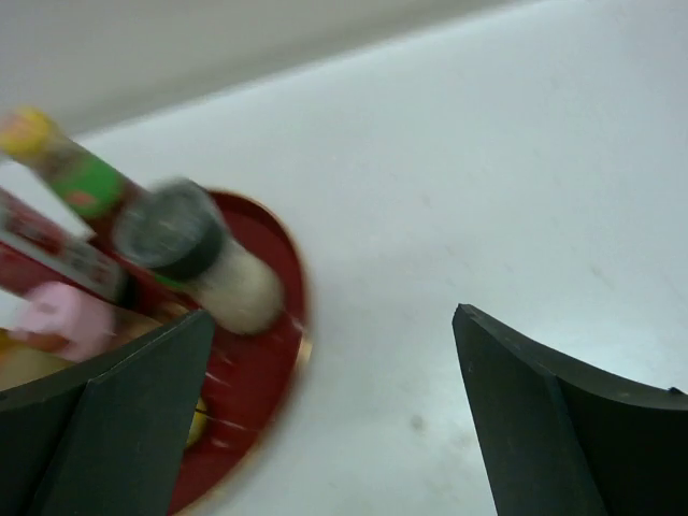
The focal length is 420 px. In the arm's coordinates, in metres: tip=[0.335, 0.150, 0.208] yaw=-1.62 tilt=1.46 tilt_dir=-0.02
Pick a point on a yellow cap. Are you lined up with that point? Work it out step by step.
Yellow cap: at (27, 129)
Where the gripper would land if it went straight down: (413, 424)
Offset right in the image ≈ -0.180 m
Offset up in the image ≈ 0.134 m
Image right, in the arm's axes = (cos(yaw), sin(yaw)) = (cos(-1.62), sin(-1.62)) = (-0.049, -0.999)
Image up, in the arm's axes = (-sin(yaw), cos(yaw)) = (0.999, -0.049)
Move = offset right × image right + offset up × image up = -0.180 × (-0.049, -0.999) + 0.134 × (0.999, -0.049) = (0.143, 0.173) m
Target = tip + move = (0.335, 0.150) + (0.143, 0.173) = (0.478, 0.323) m
Distance to move = √(0.143² + 0.173²) = 0.224 m
Lined up (within 0.02 m)? 0.224 ≥ 0.02, so no
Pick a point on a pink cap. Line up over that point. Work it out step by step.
Pink cap: at (60, 311)
Where the gripper would land if it went straight down: (413, 424)
Offset right in the image ≈ -0.211 m
Offset up in the image ≈ 0.062 m
Image right, in the arm's axes = (cos(yaw), sin(yaw)) = (cos(-1.62), sin(-1.62)) = (-0.049, -0.999)
Image up, in the arm's axes = (-sin(yaw), cos(yaw)) = (0.999, -0.049)
Move = offset right × image right + offset up × image up = -0.211 × (-0.049, -0.999) + 0.062 × (0.999, -0.049) = (0.072, 0.208) m
Target = tip + move = (0.335, 0.150) + (0.072, 0.208) = (0.407, 0.358) m
Distance to move = √(0.072² + 0.208²) = 0.220 m
Lined up already (within 0.02 m)? 0.220 ≥ 0.02, so no
